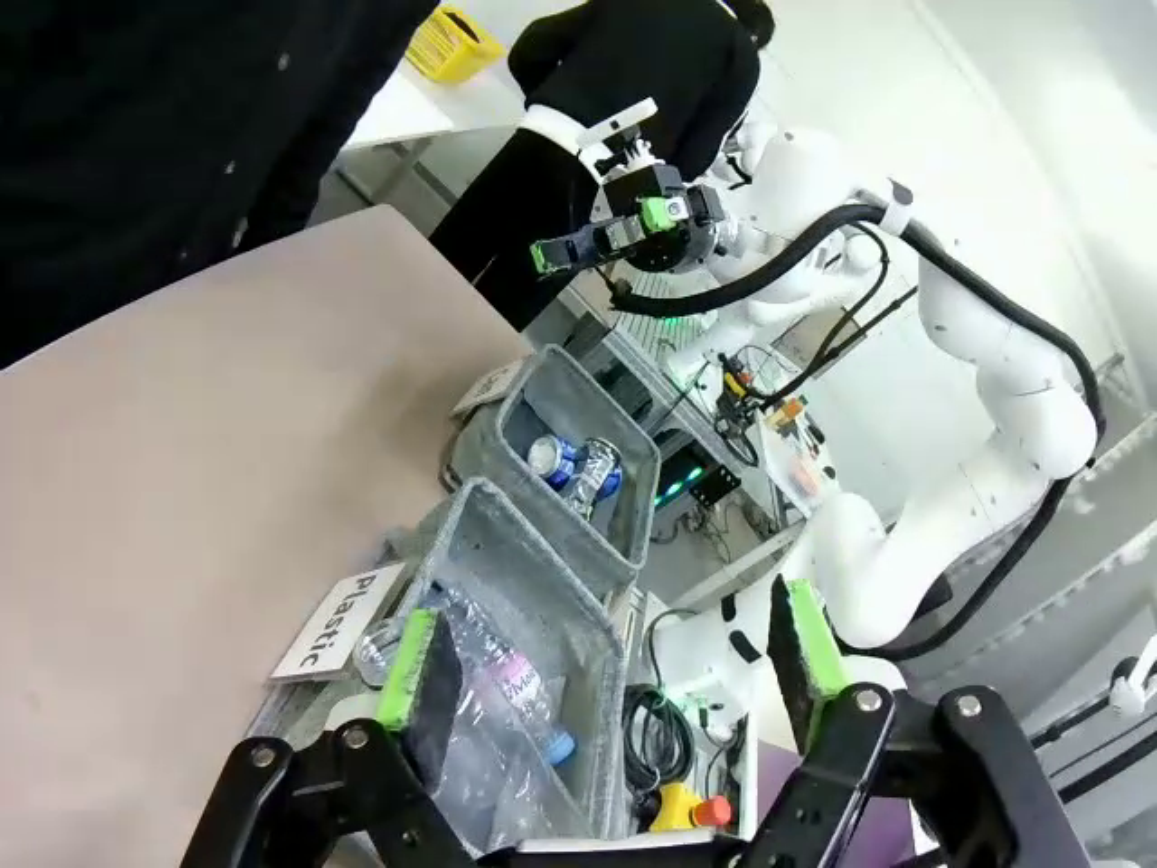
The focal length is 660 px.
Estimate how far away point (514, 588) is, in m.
0.572
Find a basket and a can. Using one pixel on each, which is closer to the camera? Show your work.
Basket: at (452, 49), depth ≈ 172.7 cm
Can: at (552, 452), depth ≈ 76.2 cm
Compare the depths: 76.2 < 172.7
Closer: can
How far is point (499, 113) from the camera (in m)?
2.136
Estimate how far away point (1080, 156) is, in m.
2.226
